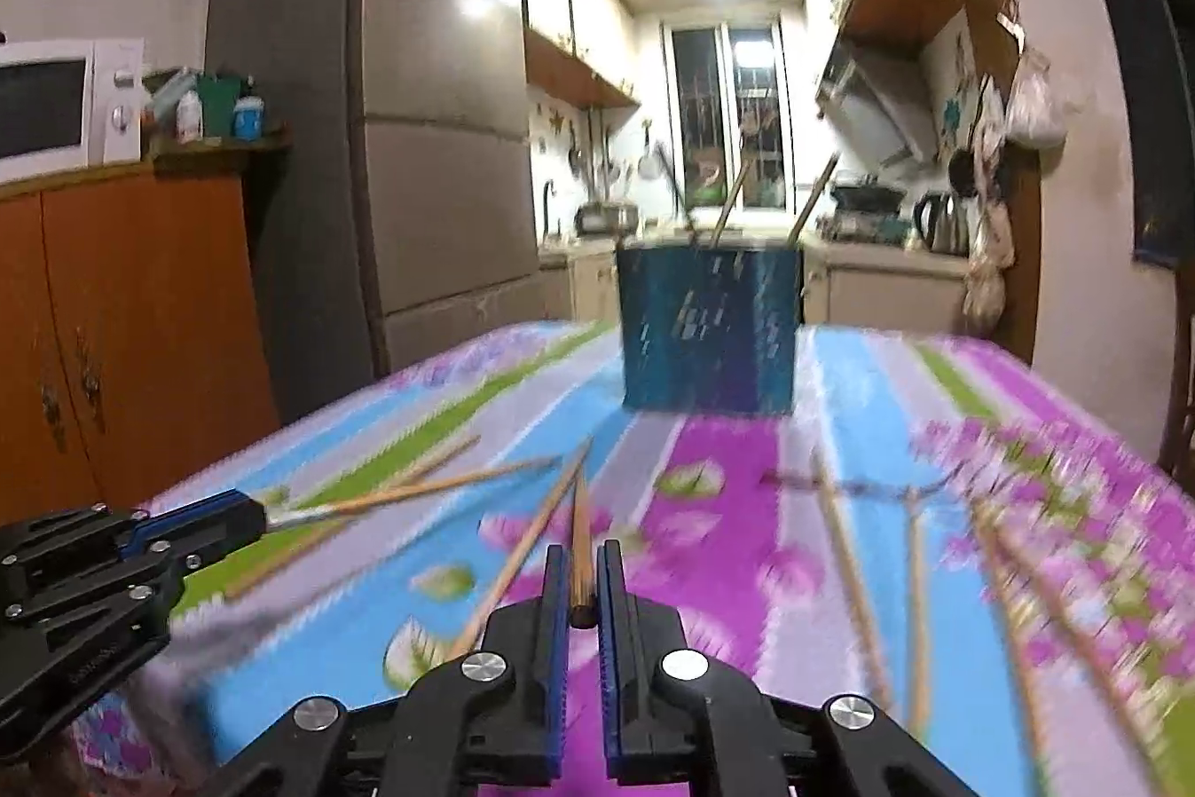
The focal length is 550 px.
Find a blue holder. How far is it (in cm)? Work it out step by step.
Location: (706, 317)
Edge pixels: (621, 327), (797, 328)
Size in the image = sqrt((797 - 621)**2 + (328 - 327)**2) = 176 px
Actual size ~ 14.4 cm
Depth = focal length * actual size / size in the image = 550 * 14.4 / 176 = 45.0 cm
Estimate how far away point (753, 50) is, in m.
2.85
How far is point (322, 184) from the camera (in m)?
0.85
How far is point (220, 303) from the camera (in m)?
0.81
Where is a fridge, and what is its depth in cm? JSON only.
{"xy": [371, 16], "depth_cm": 70.9}
